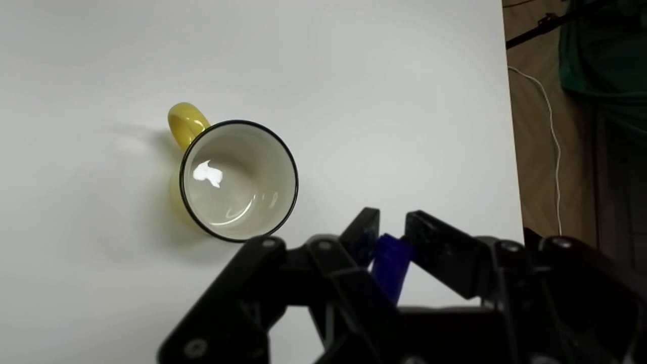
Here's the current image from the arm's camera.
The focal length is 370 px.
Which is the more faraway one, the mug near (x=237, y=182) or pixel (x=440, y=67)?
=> Pixel (x=440, y=67)
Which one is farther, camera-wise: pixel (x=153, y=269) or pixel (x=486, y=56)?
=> Pixel (x=486, y=56)
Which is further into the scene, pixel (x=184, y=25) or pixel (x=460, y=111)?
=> Pixel (x=460, y=111)
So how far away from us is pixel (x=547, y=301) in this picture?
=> 0.09 m
